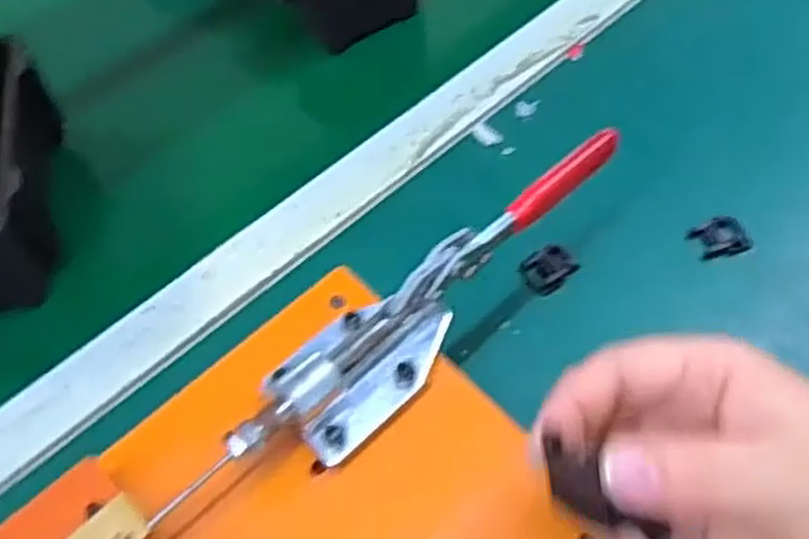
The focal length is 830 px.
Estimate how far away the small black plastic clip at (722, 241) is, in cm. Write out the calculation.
Endpoints: (700, 255), (746, 231)
Real span: about 3.1 cm
Span in pixels = sqrt((746 - 700)^2 + (255 - 231)^2) = 52 px
Distance from the camera = focal length * real span / span in pixels = 830 * 3.1 / 52 = 49.5 cm
